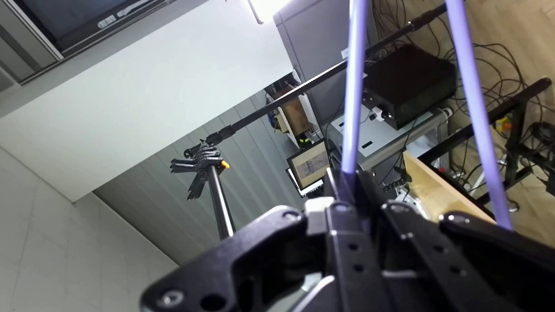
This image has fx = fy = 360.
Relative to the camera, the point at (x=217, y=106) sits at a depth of 2.8 metres.
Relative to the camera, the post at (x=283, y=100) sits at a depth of 1.1 metres.
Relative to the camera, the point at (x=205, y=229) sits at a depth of 4.1 metres.
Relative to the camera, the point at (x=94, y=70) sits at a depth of 2.4 metres.
